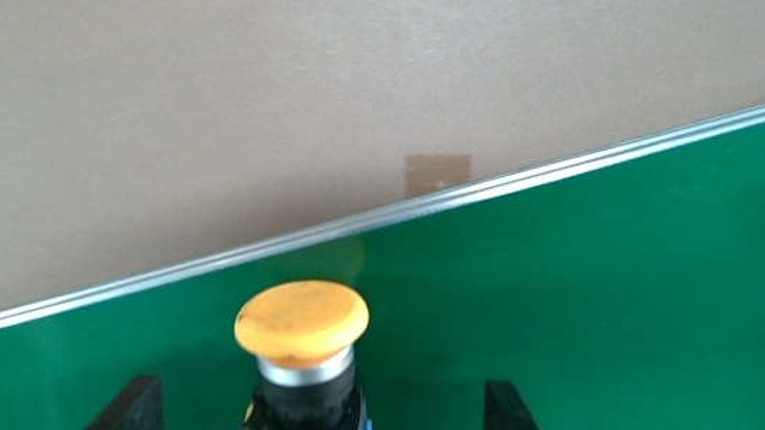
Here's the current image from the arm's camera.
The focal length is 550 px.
**Question:** Given a maximum fingertip travel of 5 inches, is the green tray seen at (630, 280) out of reach of the gripper? (yes/no)
**Answer:** No

**Question:** To get to the yellow-orange cap seen at (295, 325), must the green tray seen at (630, 280) move right or left in the picture?
**Answer:** Left

